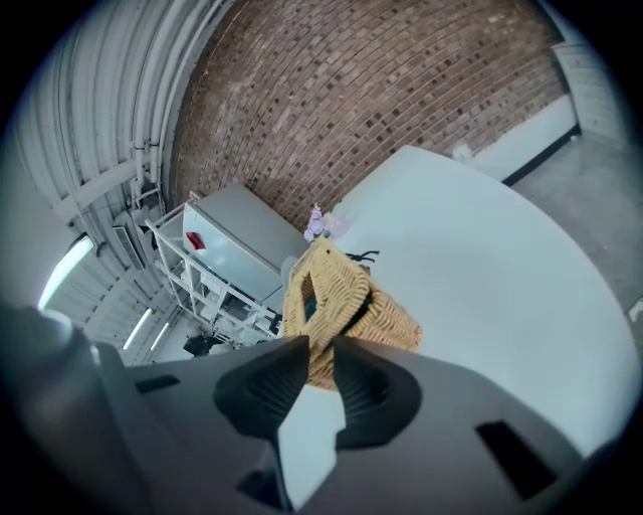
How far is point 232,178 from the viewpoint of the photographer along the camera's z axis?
1.221m

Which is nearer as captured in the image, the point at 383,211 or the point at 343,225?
the point at 383,211

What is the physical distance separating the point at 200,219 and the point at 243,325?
172.5 cm

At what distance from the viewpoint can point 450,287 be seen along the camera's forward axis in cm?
15.3

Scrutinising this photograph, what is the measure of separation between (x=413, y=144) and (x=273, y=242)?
1208mm

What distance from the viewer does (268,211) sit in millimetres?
1247

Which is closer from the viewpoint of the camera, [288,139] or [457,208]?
[457,208]

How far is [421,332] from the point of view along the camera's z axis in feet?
0.452

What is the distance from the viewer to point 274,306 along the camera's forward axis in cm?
131.5

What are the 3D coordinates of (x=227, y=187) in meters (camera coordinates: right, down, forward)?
(-0.770, -0.581, 1.050)

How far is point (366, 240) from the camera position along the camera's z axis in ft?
1.289

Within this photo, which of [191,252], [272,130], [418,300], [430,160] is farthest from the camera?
[191,252]

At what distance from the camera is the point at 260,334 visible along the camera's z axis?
6.715 feet

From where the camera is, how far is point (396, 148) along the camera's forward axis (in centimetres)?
82.8

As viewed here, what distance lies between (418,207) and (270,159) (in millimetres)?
1205

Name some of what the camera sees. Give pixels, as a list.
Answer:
- box [346,301]

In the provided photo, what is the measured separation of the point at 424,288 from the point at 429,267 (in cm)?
3.5

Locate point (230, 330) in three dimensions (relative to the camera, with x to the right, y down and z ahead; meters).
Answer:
(-1.683, 1.304, 2.390)
